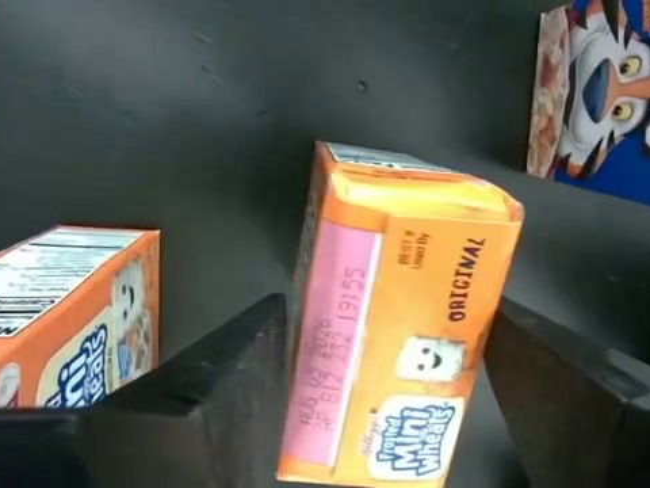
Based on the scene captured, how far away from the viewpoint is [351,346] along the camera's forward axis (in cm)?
9.1

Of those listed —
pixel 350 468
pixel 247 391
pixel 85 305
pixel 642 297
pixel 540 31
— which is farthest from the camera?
pixel 642 297

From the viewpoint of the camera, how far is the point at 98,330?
0.142 metres

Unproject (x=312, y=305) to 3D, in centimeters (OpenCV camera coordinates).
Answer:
(-0.2, 1.3, 9.1)

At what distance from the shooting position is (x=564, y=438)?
0.230ft

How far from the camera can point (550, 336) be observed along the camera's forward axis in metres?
0.078

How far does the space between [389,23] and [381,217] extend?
138mm

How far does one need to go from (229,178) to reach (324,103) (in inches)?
2.12

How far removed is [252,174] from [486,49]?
119mm

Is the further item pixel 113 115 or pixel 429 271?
pixel 113 115

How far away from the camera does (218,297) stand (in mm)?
217

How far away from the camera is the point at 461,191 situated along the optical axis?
8.7cm

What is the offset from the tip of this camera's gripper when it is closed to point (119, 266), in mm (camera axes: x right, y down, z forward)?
(-90, -10, 52)

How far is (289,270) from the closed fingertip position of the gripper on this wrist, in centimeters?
11.2

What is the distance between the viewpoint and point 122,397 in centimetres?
6.2

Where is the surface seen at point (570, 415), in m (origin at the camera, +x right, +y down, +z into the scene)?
(0.039, 0.027, 0.068)

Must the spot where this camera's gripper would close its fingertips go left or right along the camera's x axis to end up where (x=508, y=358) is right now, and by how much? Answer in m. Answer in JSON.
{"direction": "right", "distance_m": 0.020}

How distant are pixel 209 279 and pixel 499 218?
0.159 metres

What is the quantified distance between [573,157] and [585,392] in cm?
13.5

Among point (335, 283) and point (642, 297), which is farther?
point (642, 297)

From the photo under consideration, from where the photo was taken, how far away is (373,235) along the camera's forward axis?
0.084 meters

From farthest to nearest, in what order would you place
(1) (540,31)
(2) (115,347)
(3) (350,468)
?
(1) (540,31) > (2) (115,347) > (3) (350,468)

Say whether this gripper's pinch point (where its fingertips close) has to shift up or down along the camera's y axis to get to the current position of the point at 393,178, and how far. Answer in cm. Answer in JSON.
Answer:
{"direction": "up", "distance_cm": 3.2}

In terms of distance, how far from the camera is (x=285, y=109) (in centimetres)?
19.4

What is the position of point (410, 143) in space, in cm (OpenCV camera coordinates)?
(4.0, -4.7, 20.1)

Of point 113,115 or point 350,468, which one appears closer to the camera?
point 350,468

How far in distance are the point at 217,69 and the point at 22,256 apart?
10.2 cm
